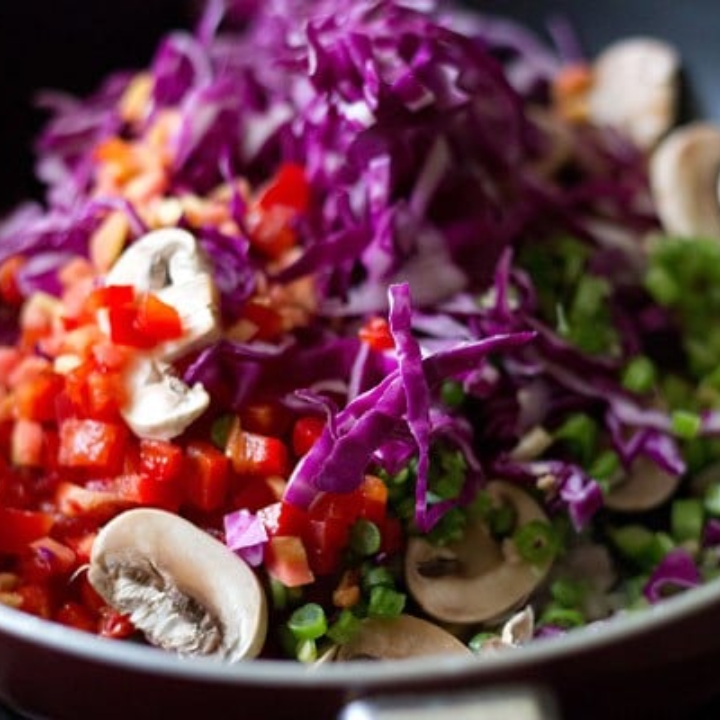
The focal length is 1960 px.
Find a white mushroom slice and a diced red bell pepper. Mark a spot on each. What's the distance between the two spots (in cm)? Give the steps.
White mushroom slice: pixel (179, 585), depth ≈ 38.6 cm
Diced red bell pepper: pixel (9, 528), depth ≈ 40.2 cm
Difference in the image plane ≈ 3.8 cm
Depth difference = 40.2 - 38.6 = 1.6 cm
Total distance = √(difference in the image plane² + depth difference²) = √(3.8² + 1.6²) = 4.1 cm
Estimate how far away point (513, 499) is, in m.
0.422
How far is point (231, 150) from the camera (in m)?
0.459
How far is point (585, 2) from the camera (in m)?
0.521
